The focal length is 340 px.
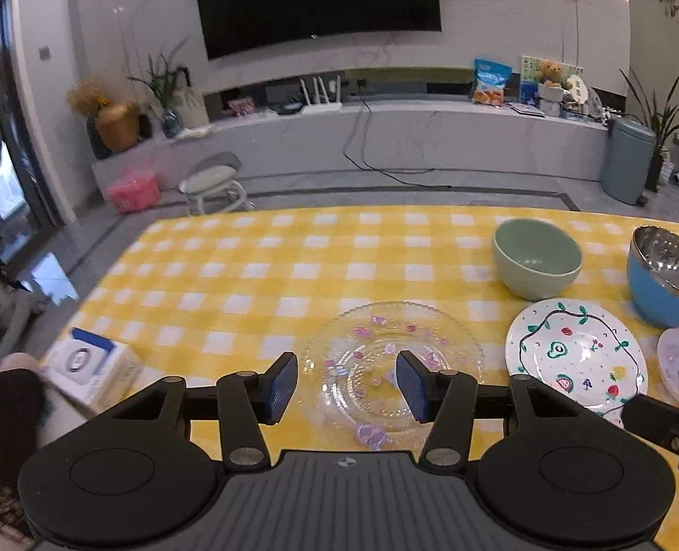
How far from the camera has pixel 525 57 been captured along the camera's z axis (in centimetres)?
124.6

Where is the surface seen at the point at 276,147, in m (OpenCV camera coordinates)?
(-0.317, -0.635, 1.570)

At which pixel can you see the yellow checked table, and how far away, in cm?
[264, 271], 38.1 cm

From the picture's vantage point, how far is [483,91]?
1393 mm

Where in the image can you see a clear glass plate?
(392, 375)

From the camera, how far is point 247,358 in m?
0.286

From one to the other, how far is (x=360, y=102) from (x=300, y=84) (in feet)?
1.110

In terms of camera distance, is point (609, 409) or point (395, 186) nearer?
point (609, 409)

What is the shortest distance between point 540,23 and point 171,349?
6.467 ft

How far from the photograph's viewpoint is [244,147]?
5.193 ft

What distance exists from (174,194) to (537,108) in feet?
6.744

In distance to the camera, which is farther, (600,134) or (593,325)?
(600,134)

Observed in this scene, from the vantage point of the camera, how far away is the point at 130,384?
0.872ft

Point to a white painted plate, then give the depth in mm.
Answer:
[576, 357], 230 mm

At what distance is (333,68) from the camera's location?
4.911ft

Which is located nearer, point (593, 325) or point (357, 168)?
point (593, 325)

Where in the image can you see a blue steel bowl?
(668, 276)

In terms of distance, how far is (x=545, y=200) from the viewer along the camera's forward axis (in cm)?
123.2

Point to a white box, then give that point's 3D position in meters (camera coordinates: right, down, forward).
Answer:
(90, 370), at (-0.237, 0.090, 0.246)

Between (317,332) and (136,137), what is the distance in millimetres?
2175

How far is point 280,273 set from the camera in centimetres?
37.5

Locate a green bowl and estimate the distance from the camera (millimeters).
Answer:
[536,258], 317 millimeters

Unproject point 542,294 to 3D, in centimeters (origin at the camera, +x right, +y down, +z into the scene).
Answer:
(19.0, 1.8, 27.4)
